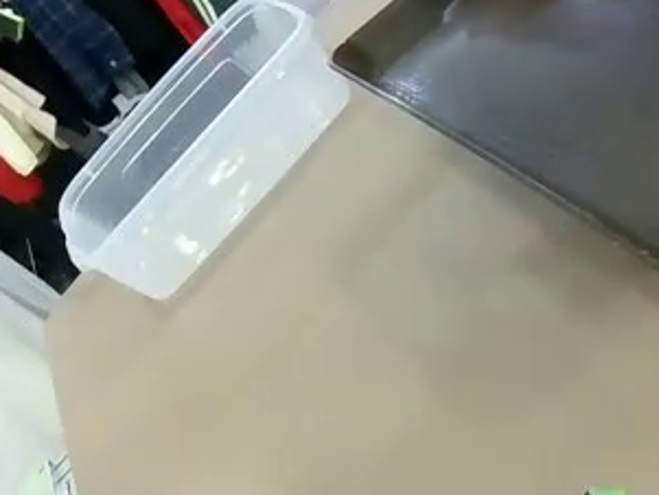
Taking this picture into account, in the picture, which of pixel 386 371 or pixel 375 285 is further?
pixel 375 285

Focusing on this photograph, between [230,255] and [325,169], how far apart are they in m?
0.12

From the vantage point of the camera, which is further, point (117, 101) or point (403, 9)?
point (117, 101)

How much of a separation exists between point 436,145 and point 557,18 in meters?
0.18

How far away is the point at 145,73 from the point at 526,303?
5.356 ft

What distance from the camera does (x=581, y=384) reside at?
0.43 meters

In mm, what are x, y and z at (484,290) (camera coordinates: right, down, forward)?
(105, 28, 526)

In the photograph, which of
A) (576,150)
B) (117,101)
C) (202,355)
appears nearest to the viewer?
(576,150)

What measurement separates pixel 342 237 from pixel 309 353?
11.1 cm

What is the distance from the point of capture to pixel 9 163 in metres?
1.96

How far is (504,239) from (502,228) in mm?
11

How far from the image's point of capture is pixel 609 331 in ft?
1.45

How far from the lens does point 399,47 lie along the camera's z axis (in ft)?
2.01

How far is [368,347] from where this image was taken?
0.57m

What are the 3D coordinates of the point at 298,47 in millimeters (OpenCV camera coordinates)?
(-29, -187, 725)

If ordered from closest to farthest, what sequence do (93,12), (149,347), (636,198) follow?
(636,198), (149,347), (93,12)

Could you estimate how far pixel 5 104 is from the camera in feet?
6.06

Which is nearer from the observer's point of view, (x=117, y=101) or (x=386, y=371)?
(x=386, y=371)

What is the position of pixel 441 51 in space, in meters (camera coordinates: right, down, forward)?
(0.083, -0.148, 0.581)

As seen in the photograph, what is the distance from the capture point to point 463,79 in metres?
0.54

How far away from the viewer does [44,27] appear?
1.76 metres

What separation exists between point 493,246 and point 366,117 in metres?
0.26

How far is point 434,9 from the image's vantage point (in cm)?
60.9
